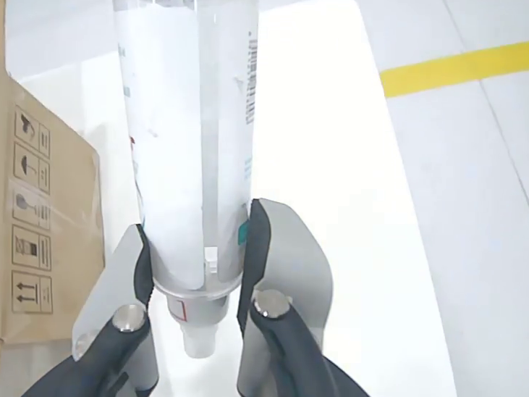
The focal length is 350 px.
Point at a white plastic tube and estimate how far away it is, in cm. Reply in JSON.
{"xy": [188, 32], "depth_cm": 7.7}
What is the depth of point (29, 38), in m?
1.524
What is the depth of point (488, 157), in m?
0.958
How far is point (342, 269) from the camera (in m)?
0.354
